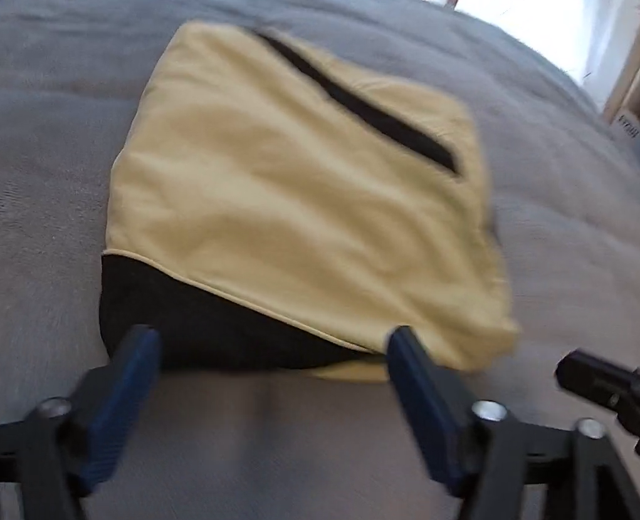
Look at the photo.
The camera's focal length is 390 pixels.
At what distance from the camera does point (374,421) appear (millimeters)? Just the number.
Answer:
221
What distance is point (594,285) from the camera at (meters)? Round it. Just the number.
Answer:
0.38
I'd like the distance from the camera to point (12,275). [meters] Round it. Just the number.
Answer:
0.19
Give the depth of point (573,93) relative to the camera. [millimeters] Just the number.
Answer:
810
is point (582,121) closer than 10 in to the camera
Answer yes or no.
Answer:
No.
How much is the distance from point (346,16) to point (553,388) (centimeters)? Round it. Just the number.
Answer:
60
